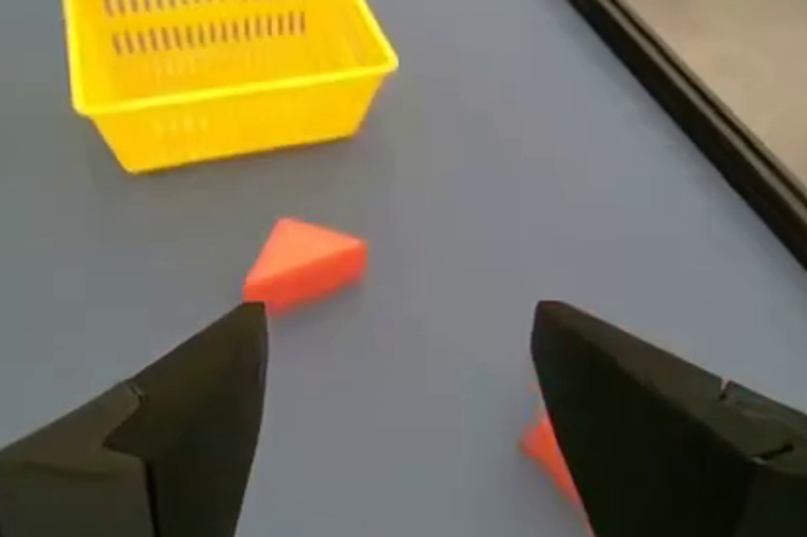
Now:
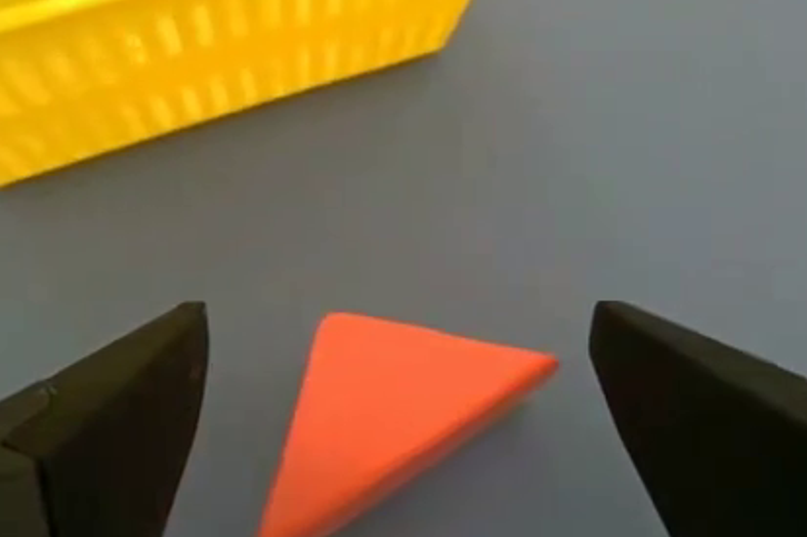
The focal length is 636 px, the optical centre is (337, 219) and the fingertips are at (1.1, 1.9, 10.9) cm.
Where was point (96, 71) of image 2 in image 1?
[186, 130]
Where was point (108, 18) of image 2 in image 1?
[197, 108]
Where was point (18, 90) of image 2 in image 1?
[154, 133]
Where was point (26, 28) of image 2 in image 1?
[165, 107]
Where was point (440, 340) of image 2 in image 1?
[323, 231]
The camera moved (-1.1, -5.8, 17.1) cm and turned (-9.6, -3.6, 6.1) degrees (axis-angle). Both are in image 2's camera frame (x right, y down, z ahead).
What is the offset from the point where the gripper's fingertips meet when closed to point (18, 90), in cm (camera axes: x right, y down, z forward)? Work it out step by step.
Same point in image 1: (154, 133)
Lens distortion: small
Without the rotation = (154, 133) rotated by (9.6, 3.6, -6.1) degrees = (177, 42)
Parallax in x = 177 - 18 = 159 px
Pixels from centre = 177 - 337 = -160 px
Depth = (focal length · move right - pixels from centre · move ahead) / parallax = (636 · (-1.1) - (-160) · 17.1) / 159 = (-699.6 - (-2736)) / 159 = 2036.4 / 159 = 12.8 cm
Right of the camera = (x - centre x) · depth / focal length = (18 - 337) · 12.8 / 636 = -6.4 cm
Down from the camera = (y - centre y) · depth / focal length = (90 - 219) · 12.8 / 636 = -2.6 cm
From the fingertips = (right, down, depth) - fingertips = (-6.4, -2.6, 12.8) - (1.1, 1.9, 10.9) = (-7.5, -4.5, 1.9) cm
Would closing now pinch that exact spot? no
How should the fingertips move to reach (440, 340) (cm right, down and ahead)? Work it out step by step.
Same point in image 1: (323, 231)
Lens distortion: small
Without the rotation = (323, 231) rotated by (9.6, 3.6, -6.1) degrees = (359, 123)
Parallax in y = 123 - 340 = -217 px
Pixels from centre = 123 - 219 = -96 px
Depth = (focal length · move down - pixels from centre · move ahead) / parallax = (636 · (-5.8) - (-96) · 17.1) / (-217) = (-3688.8 - (-1641.6)) / (-217) = -2047.2 / (-217) = 9.4 cm
Right of the camera = (x - centre x) · depth / focal length = (440 - 337) · 9.4 / 636 = 1.5 cm
Down from the camera = (y - centre y) · depth / focal length = (340 - 219) · 9.4 / 636 = 1.8 cm
From the fingertips = (right, down, depth) - fingertips = (1.5, 1.8, 9.4) - (1.1, 1.9, 10.9) = (0.4, -0.1, -1.5) cm
Would closing now pinch that exact spot? yes
